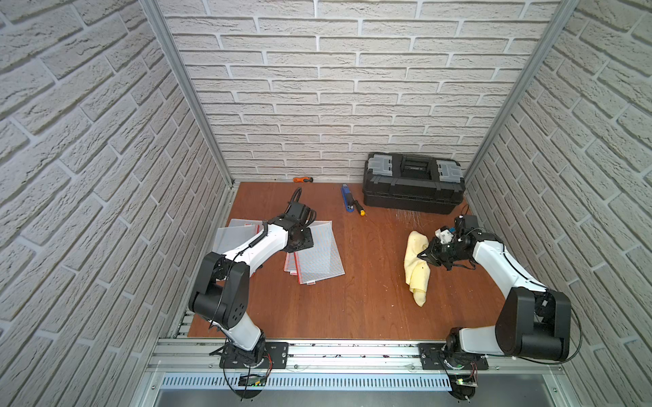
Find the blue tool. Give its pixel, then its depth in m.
(349, 202), 1.091 m
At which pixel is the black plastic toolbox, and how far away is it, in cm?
(426, 186), 98.7 cm
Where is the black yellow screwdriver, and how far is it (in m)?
(361, 212), 1.085 m
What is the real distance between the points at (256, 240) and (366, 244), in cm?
54.8
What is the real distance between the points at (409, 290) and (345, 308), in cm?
22.7
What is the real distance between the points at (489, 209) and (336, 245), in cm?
69.1
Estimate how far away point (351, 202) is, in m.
1.090
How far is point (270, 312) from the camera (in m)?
0.840
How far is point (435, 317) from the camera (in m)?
0.836
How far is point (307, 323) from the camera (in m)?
0.822
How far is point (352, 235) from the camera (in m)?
1.040
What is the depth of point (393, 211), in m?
1.125
